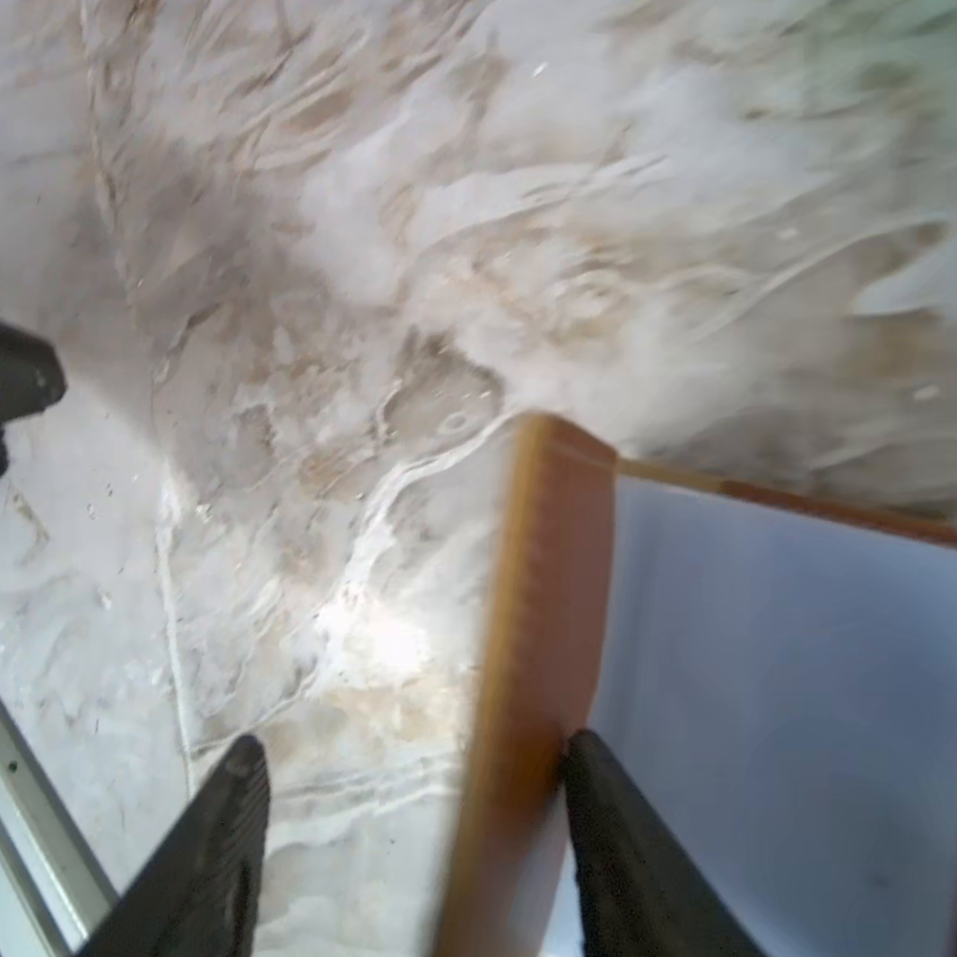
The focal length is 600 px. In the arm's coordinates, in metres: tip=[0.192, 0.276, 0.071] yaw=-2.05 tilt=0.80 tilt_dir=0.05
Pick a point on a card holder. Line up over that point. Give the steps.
Card holder: at (800, 709)
Going straight down, the gripper lands at: (527, 698)
Gap right in the image ≈ 0.055 m
Gap up in the image ≈ 0.004 m
Image right, in the arm's axes = (cos(yaw), sin(yaw)) = (cos(-2.05), sin(-2.05)) = (-0.461, -0.887)
Image up, in the arm's axes = (-sin(yaw), cos(yaw)) = (0.887, -0.461)
Move = gap right × image right + gap up × image up = 0.055 × (-0.461, -0.887) + 0.004 × (0.887, -0.461) = (-0.022, -0.051) m
Target = tip + move = (0.192, 0.276) + (-0.022, -0.051) = (0.170, 0.225) m
Length of the move = √((-0.022)² + (-0.051)²) = 0.056 m
Lined up before moving (within 0.02 m)? 0.056 ≥ 0.02, so no
